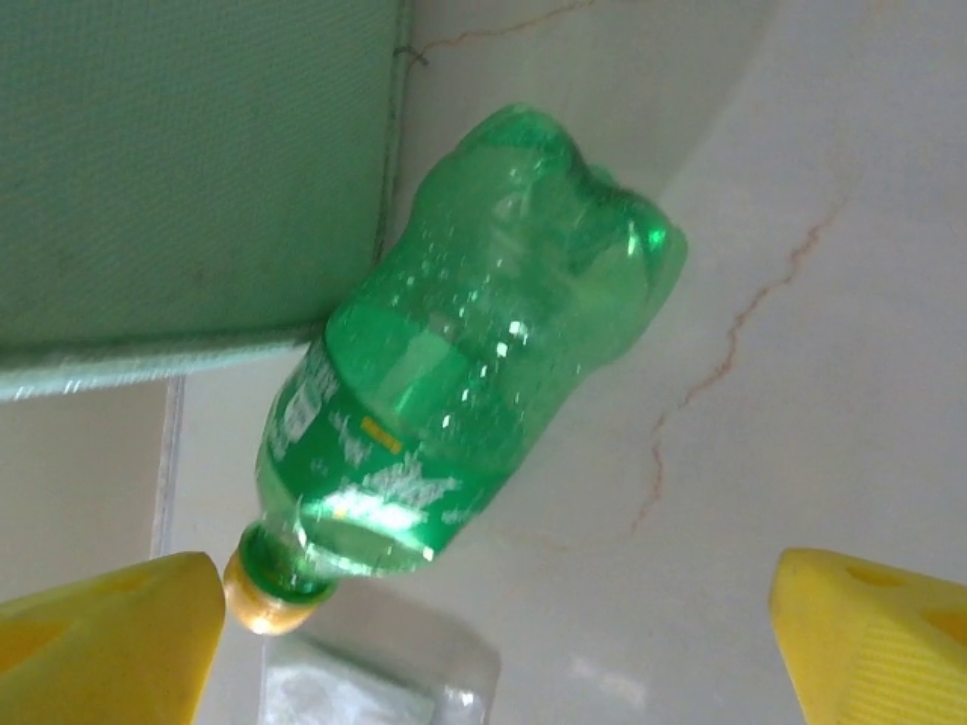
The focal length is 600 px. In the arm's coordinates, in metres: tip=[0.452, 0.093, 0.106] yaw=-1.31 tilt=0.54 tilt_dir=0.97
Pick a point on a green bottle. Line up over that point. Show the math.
Green bottle: at (529, 271)
Spot straight below the gripper: (600, 469)
Error right in the picture ≈ -0.005 m
Error up in the picture ≈ 0.052 m
Picture right, in the arm's axes = (cos(yaw), sin(yaw)) = (cos(-1.31), sin(-1.31)) = (0.258, -0.966)
Picture up, in the arm's axes = (-sin(yaw), cos(yaw)) = (0.966, 0.258)
Move = error right × picture right + error up × picture up = -0.005 × (0.258, -0.966) + 0.052 × (0.966, 0.258) = (0.049, 0.018) m
Goal = tip + move = (0.452, 0.093) + (0.049, 0.018) = (0.501, 0.111) m
Distance to move = √(0.049² + 0.018²) = 0.052 m
Lined up before the move (within 0.02 m)? 0.052 ≥ 0.02, so no
